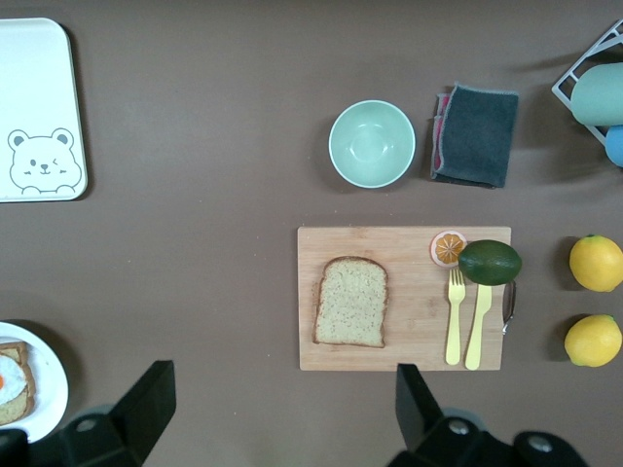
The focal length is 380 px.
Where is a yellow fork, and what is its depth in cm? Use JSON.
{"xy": [455, 284], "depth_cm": 58.2}
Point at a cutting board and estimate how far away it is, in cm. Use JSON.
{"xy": [416, 318], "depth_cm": 60.2}
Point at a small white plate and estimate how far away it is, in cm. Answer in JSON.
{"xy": [40, 422], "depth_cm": 63.7}
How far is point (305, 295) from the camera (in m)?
0.60
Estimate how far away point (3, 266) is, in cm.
62.5
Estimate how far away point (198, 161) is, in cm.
58.8
